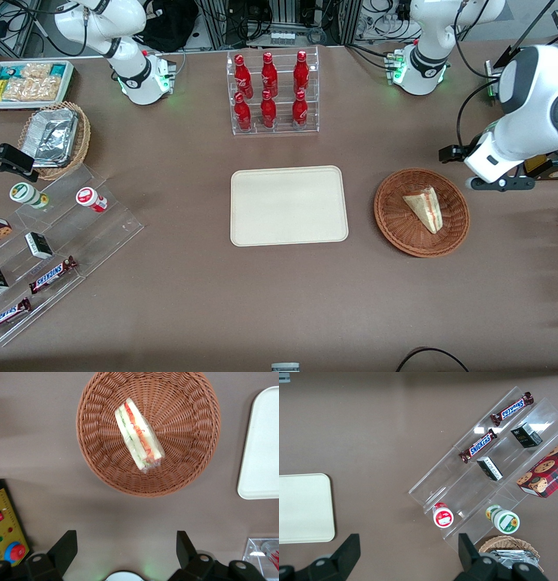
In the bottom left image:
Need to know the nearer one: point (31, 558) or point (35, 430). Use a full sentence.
Of point (35, 430) and point (31, 558), the one nearer the lens is point (31, 558).
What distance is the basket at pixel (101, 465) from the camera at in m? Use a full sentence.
The basket at pixel (101, 465) has a depth from the camera of 0.393 meters.
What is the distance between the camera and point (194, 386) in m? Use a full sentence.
In this image, the depth of point (194, 386) is roughly 0.316 meters.
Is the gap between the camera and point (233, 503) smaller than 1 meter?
yep
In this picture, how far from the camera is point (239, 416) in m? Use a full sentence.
The distance between the lens and point (239, 416) is 0.376 meters.
